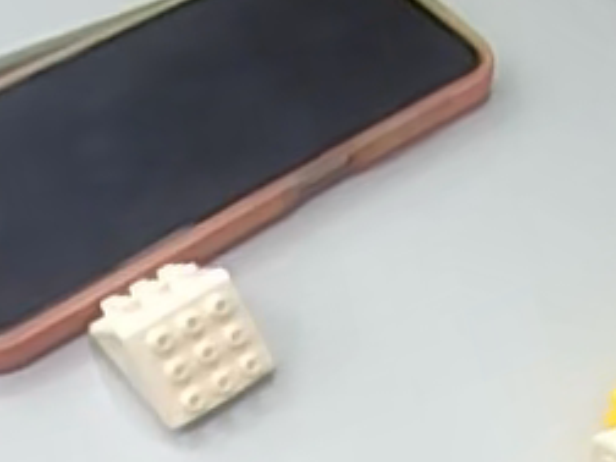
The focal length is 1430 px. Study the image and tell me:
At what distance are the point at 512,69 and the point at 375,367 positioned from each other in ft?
0.352

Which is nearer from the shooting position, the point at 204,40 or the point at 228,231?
the point at 228,231

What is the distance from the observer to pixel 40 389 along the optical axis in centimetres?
35.4

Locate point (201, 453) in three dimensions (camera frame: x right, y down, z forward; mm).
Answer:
(-25, 52, 341)

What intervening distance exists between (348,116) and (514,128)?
0.050m

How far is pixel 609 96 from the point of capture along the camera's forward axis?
40.9 cm

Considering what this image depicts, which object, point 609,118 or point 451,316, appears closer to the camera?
point 451,316

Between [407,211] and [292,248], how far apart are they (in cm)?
3.3

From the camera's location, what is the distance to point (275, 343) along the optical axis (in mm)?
360

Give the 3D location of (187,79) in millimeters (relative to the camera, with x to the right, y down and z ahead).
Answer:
(-34, -42, 402)

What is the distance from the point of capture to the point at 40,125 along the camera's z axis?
386 millimetres

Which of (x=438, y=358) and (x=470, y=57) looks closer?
(x=438, y=358)

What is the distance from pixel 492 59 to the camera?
1.333 feet

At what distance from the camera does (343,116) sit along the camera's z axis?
1.274 feet

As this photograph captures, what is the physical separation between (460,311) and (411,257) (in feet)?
0.068

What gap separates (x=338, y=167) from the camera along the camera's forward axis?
0.385 metres

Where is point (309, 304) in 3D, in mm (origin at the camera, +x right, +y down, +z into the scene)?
(0, 19, 366)

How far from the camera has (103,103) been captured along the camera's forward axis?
1.295ft

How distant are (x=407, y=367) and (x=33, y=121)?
121mm

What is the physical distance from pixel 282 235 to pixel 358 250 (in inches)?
0.81

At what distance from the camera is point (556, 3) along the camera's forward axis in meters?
0.429
